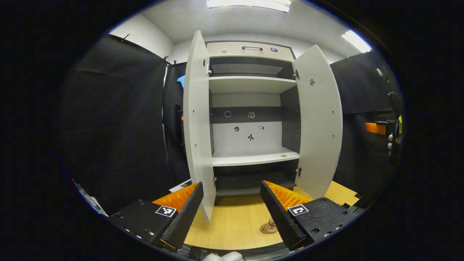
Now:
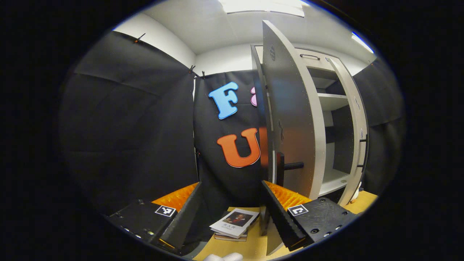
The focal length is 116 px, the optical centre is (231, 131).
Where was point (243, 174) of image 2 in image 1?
hidden
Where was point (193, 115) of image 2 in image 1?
[163, 97]
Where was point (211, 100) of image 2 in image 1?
[179, 84]
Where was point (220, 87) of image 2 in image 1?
hidden
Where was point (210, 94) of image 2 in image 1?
[178, 79]
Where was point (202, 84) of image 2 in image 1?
[173, 71]
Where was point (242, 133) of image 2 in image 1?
hidden
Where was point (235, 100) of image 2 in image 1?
hidden
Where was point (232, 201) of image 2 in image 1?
hidden
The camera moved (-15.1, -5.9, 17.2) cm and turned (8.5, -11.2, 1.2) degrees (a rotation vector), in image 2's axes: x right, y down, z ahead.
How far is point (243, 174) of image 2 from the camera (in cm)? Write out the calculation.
In image 1: hidden, so can't triangulate
Estimated depth ≈ 82.8 cm
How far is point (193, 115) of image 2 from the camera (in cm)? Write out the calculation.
In image 1: (163, 97)
Lens distortion: too large to triangulate
Estimated depth ≈ 91.2 cm
